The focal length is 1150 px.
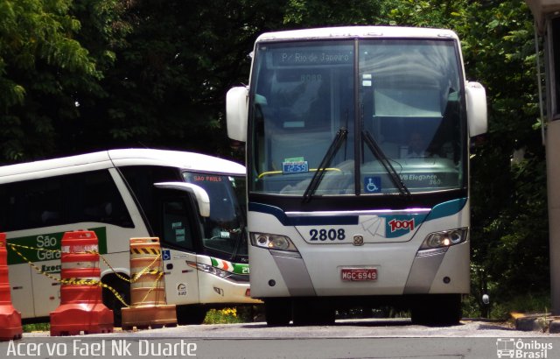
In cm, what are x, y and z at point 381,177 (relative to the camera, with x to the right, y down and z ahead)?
(114, -2, 1294)

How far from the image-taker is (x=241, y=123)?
43.5ft

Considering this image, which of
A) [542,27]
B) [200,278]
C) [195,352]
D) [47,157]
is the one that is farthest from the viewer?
[47,157]

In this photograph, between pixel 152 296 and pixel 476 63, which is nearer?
pixel 152 296

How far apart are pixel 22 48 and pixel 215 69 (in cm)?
1075

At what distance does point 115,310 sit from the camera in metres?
19.9

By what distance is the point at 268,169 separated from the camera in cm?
1304

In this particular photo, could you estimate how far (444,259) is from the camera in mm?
12805

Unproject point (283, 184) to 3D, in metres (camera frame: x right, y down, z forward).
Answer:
(0.03, 0.05, 13.02)

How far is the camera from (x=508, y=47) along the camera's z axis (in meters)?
18.1

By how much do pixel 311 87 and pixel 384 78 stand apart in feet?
2.77

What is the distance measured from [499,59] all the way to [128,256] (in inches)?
280

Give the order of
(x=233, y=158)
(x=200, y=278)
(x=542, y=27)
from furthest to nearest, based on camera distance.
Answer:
(x=233, y=158), (x=200, y=278), (x=542, y=27)

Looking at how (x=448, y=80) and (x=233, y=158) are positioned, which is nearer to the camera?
(x=448, y=80)

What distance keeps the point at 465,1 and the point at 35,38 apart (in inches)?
346

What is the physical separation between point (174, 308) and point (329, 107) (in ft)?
12.4

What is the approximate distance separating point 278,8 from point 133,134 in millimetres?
4991

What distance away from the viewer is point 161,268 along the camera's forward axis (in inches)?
611

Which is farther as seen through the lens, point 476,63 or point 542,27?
point 476,63

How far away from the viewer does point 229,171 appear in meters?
21.1

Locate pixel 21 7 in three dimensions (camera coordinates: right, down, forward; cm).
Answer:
(-392, -261, 1747)

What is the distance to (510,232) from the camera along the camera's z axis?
2095 cm

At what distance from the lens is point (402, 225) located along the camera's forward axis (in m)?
12.8
